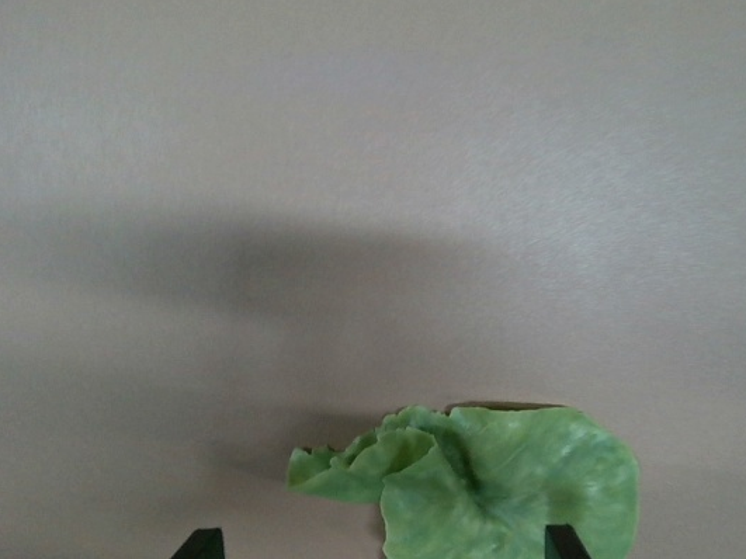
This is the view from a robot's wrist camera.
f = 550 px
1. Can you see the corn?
No
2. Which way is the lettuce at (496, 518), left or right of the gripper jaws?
Right
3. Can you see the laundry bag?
No
